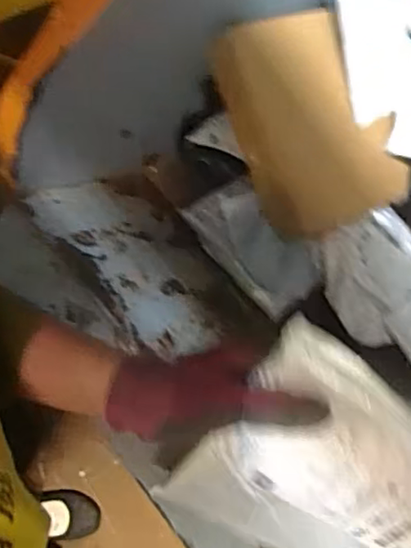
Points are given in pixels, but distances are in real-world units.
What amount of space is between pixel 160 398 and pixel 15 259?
273 millimetres

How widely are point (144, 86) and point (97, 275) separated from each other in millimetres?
252

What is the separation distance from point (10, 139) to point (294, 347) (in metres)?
0.34

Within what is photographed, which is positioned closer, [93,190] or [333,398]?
[333,398]

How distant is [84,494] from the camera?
127.3cm

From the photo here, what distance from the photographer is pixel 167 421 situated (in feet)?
1.27

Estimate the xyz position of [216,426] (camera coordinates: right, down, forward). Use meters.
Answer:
(0.007, 0.095, 0.383)

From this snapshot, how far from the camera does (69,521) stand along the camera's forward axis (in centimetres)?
124.3

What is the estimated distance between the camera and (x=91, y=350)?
0.41 meters

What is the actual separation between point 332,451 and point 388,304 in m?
0.34

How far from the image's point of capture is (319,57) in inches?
25.04

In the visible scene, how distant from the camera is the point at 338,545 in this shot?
17.17 inches

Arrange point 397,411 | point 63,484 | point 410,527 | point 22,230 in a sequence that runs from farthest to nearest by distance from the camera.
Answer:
point 63,484 > point 22,230 > point 410,527 > point 397,411

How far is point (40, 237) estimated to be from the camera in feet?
1.97

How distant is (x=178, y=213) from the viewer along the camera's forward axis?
72.1 centimetres

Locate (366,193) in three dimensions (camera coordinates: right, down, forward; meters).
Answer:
(0.177, -0.088, 0.694)

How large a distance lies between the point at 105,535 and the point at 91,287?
0.84 metres

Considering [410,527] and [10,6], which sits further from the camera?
[10,6]

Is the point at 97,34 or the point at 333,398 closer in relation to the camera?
the point at 333,398

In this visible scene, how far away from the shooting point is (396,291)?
0.69 m

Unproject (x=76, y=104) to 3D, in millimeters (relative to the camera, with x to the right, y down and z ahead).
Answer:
(-147, -194, 702)

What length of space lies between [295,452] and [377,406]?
6.4 centimetres

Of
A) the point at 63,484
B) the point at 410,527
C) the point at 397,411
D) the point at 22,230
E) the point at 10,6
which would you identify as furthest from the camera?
the point at 63,484
